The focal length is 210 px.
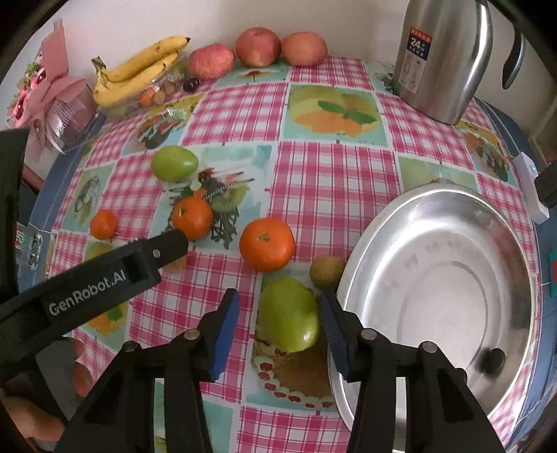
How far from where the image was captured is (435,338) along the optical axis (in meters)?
0.128

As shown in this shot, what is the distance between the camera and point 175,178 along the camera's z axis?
190 millimetres

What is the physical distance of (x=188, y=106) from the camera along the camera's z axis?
9.82 inches

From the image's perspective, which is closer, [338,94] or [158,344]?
[158,344]

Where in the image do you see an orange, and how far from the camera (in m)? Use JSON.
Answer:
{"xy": [267, 244], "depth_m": 0.139}

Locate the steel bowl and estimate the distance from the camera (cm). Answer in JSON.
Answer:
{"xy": [438, 279], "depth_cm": 14.3}

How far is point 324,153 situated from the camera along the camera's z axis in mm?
194

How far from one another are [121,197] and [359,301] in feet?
0.934

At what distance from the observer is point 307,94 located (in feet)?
0.740

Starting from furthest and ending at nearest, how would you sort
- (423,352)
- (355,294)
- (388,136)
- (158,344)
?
1. (388,136)
2. (158,344)
3. (355,294)
4. (423,352)

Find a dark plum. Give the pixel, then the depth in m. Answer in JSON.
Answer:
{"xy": [191, 84], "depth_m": 0.257}

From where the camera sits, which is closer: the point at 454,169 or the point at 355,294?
the point at 355,294

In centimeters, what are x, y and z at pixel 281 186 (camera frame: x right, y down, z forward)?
(0.4, -4.7, 18.6)

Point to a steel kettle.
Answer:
(442, 59)

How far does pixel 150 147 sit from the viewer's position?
233 mm

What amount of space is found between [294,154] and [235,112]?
0.105m

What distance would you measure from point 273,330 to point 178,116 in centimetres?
29.8

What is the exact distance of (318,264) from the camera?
0.143m

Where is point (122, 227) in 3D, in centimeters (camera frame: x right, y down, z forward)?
(-18.0, -1.4, 19.9)

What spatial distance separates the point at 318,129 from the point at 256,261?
0.512ft

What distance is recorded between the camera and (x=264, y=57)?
249 mm
